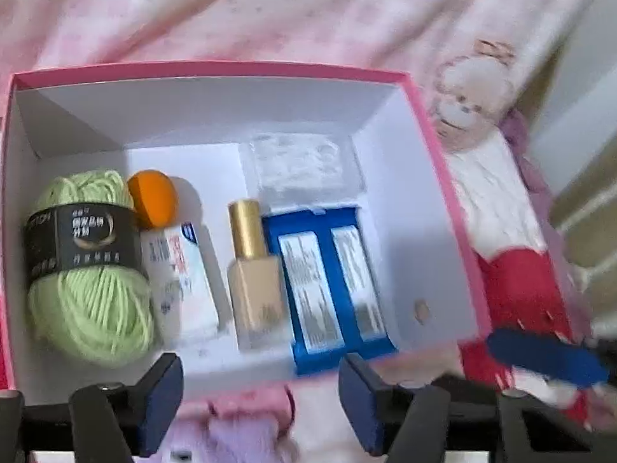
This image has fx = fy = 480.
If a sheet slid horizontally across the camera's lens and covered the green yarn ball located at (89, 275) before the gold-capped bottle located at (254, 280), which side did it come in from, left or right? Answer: left
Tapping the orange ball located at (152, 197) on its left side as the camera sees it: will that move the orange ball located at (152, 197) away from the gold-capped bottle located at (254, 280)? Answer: no
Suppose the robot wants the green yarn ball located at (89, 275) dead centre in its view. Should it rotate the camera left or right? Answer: left
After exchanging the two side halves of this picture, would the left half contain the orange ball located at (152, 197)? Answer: no
